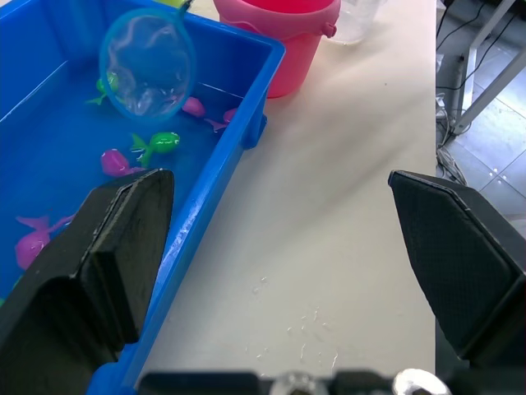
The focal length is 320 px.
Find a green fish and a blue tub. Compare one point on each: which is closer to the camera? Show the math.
Green fish: pixel (163, 143), depth ≈ 24.7 cm
Blue tub: pixel (62, 44), depth ≈ 27.4 cm
Depths: 24.7 < 27.4
Closer to the camera: green fish
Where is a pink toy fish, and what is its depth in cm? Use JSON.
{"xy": [29, 246], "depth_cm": 19.6}
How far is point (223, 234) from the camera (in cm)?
25.0
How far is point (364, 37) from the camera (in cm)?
43.8
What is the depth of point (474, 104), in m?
1.13
